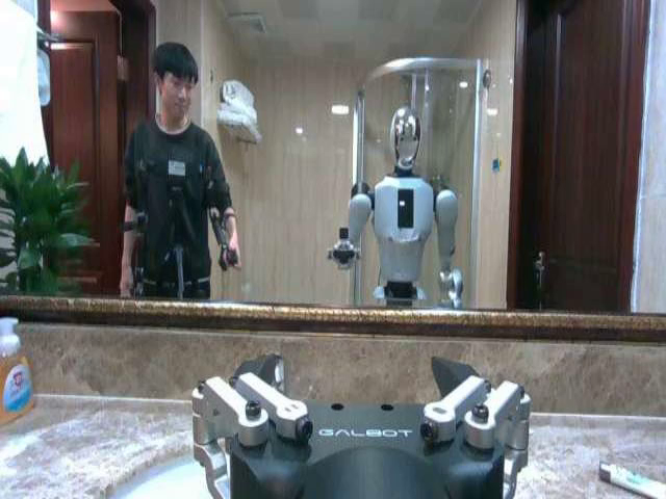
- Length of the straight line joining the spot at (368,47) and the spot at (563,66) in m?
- 1.70 metres or so.
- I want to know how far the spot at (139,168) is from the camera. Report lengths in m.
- Estimated at 1.15 metres.
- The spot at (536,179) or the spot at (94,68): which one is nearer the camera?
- The closer one is the spot at (536,179).
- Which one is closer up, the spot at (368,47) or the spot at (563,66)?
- The spot at (563,66) is in front.
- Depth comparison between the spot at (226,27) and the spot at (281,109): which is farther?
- The spot at (281,109) sits farther back.
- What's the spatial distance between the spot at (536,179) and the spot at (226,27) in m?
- I'd say 2.17 metres.
